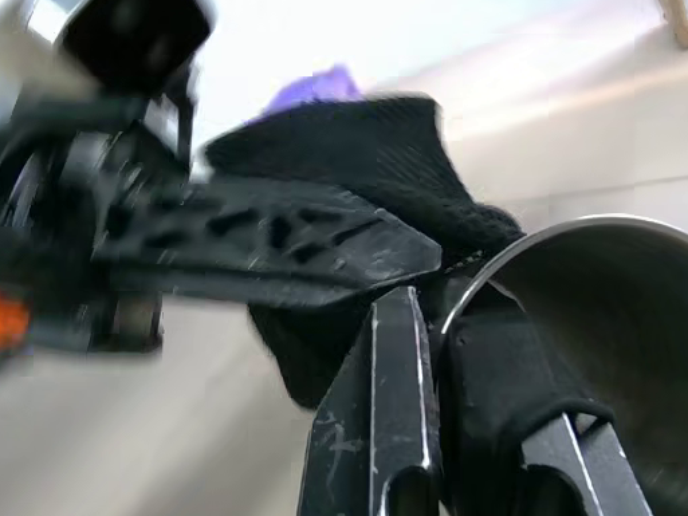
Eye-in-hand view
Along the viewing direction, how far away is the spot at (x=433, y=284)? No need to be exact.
89 mm.
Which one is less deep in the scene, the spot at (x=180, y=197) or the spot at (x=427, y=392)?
That would be the spot at (x=427, y=392).
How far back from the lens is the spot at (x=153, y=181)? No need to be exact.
I'd estimate 136 mm.
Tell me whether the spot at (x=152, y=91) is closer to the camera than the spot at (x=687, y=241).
no
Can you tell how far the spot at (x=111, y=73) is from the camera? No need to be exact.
Around 139 mm.
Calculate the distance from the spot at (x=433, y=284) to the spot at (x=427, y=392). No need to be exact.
Close to 30 mm.
